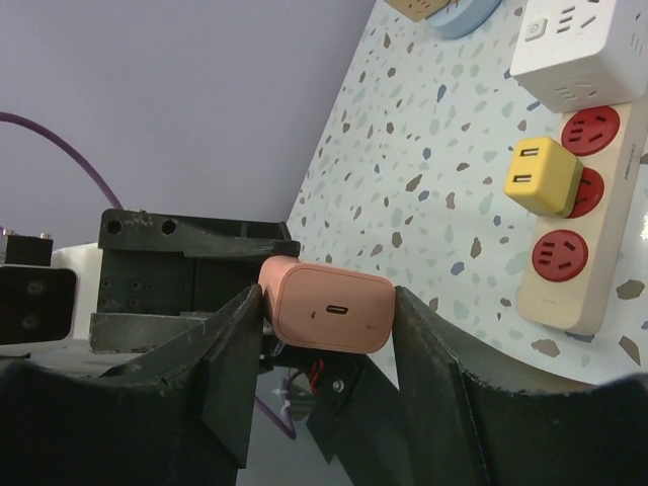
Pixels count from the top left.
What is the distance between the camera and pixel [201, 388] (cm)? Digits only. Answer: 7.1
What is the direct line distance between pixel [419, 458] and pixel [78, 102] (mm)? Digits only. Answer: 655
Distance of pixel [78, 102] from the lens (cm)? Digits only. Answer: 56.0
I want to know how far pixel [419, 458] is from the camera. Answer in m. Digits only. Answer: 0.095
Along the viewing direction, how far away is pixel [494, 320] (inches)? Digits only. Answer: 12.9
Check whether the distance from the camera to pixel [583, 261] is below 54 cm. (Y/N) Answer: Y
